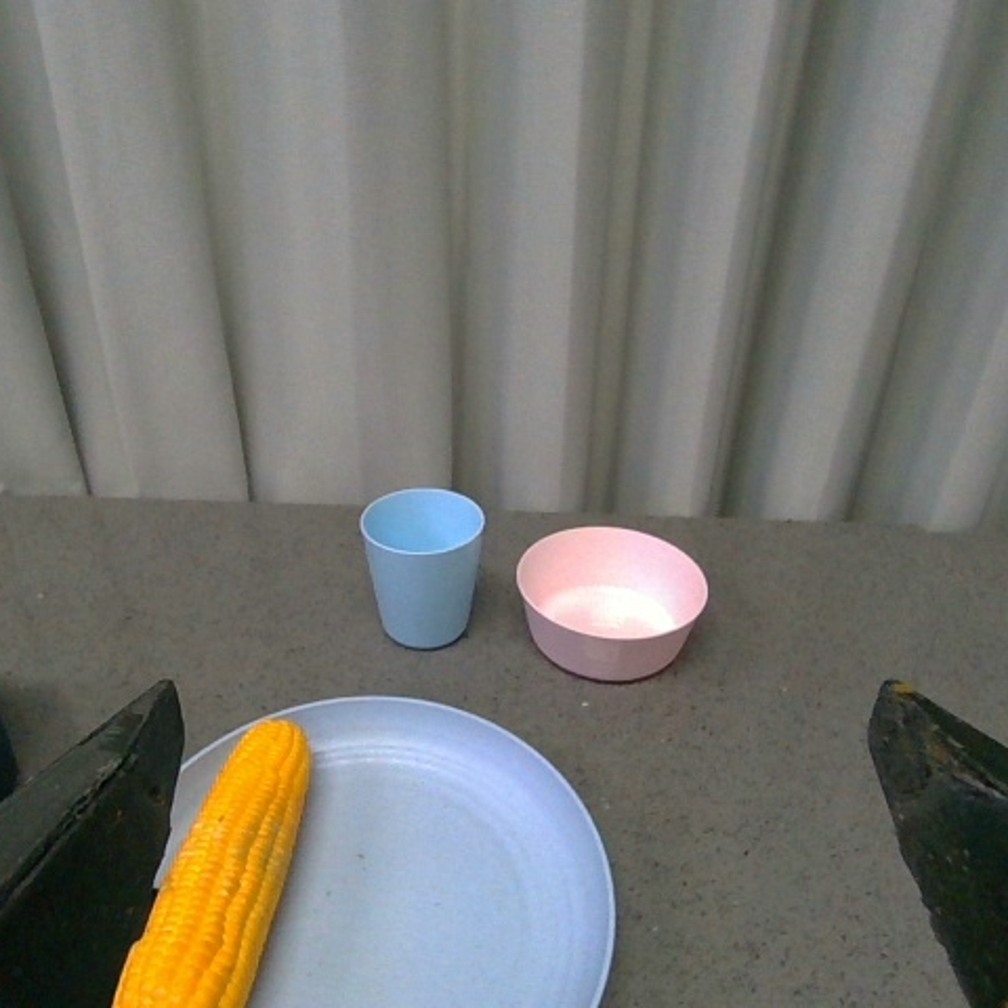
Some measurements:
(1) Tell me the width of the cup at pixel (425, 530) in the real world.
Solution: 6.5 cm
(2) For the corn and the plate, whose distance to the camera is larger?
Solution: the plate
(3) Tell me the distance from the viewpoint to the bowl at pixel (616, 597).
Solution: 57.5 cm
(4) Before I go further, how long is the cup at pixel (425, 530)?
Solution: 10.5 cm
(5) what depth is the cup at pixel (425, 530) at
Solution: 56.1 cm
